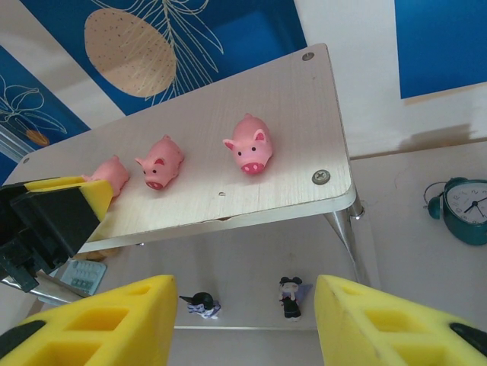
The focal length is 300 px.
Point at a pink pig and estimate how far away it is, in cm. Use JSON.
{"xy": [251, 146], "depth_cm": 21.9}
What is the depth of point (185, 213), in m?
0.24
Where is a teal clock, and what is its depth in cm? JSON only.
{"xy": [464, 197], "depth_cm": 44.5}
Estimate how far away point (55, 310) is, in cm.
6.9
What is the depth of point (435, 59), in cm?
44.3
